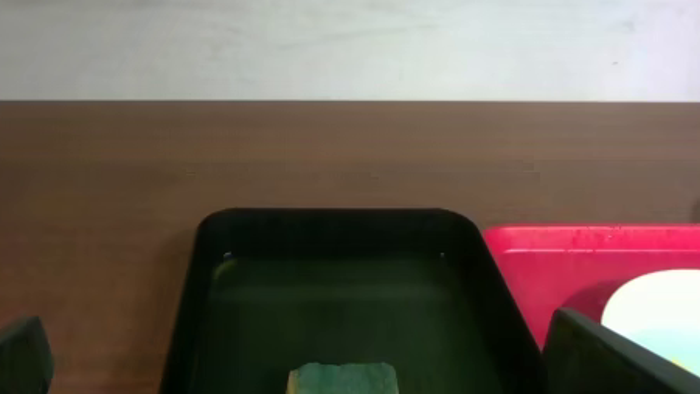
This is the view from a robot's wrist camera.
Prompt: lateral delta fingertips to the red tray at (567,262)
Response: right 19.8 cm

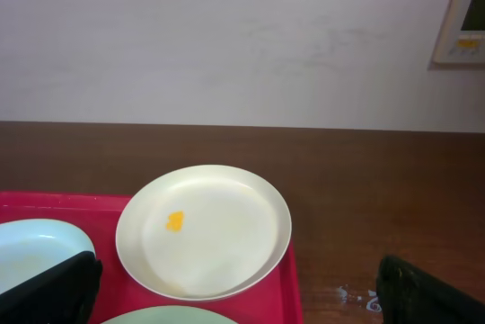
Prompt: lateral delta fingertips to the red tray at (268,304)
Response: right 2.8 cm

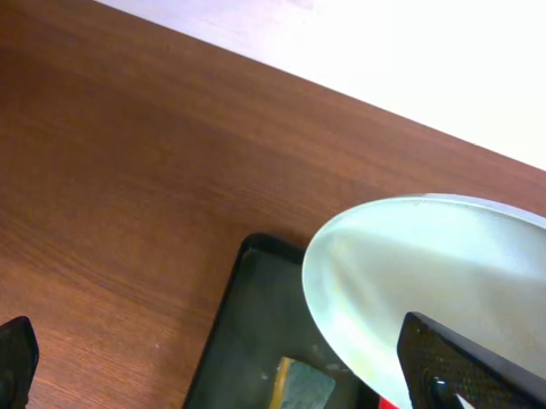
Prompt: lateral delta fingertips to the black tray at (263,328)
Response: right 4.8 cm

